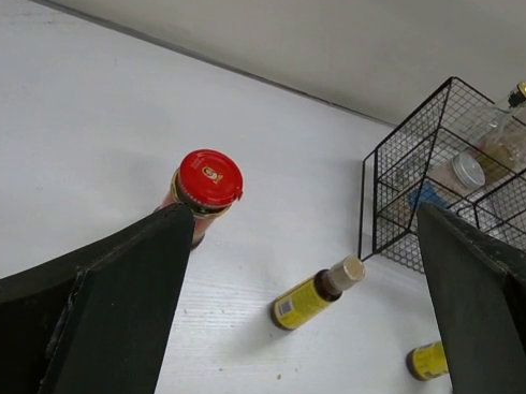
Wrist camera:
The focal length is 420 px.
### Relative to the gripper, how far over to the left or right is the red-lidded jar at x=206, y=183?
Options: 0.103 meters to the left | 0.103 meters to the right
0.103 meters to the left

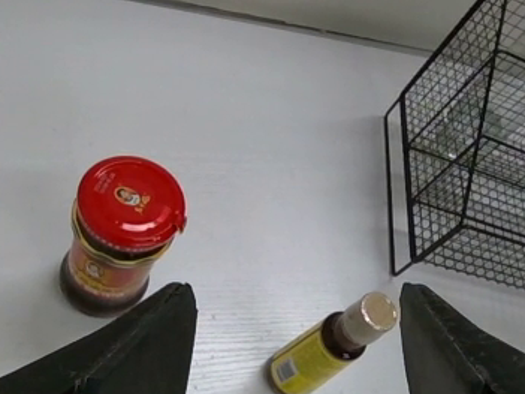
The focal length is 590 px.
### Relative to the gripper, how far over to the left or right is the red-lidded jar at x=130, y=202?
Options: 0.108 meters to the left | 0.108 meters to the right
0.108 meters to the left

